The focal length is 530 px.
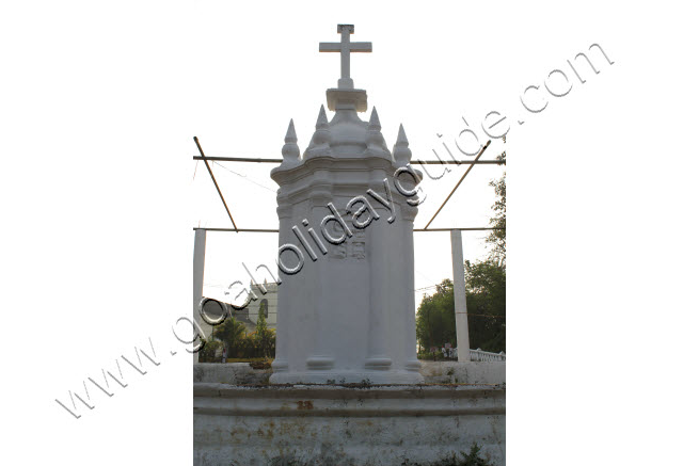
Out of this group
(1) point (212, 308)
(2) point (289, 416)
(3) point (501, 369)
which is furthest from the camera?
(1) point (212, 308)

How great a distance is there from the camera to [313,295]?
6079mm

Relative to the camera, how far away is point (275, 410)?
4315 millimetres

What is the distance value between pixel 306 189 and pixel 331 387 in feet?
8.35

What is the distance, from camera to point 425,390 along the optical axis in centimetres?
438

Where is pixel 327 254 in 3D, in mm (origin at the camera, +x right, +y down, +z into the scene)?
(-258, 246, 6086)

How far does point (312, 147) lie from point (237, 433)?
11.1 feet

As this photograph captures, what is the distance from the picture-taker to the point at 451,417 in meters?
4.41

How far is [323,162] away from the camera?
6.12 m

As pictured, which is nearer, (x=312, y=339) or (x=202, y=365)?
(x=312, y=339)

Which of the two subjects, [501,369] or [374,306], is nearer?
[374,306]

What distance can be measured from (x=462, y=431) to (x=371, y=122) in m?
3.67

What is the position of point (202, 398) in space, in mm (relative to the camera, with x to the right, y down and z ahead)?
(-1246, 1399, 4471)

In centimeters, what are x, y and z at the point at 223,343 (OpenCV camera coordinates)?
(-691, 609, 2901)

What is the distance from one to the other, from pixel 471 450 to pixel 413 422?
1.67 ft

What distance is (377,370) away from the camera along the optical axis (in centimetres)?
566

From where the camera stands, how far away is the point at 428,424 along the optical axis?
435 centimetres

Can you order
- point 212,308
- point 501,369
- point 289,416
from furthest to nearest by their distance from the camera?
point 212,308
point 501,369
point 289,416

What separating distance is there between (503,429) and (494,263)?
71.2ft

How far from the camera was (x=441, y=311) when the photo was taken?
46.6 meters

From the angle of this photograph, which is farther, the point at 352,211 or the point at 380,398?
the point at 352,211

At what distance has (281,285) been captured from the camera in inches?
258

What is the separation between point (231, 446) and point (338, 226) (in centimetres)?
271
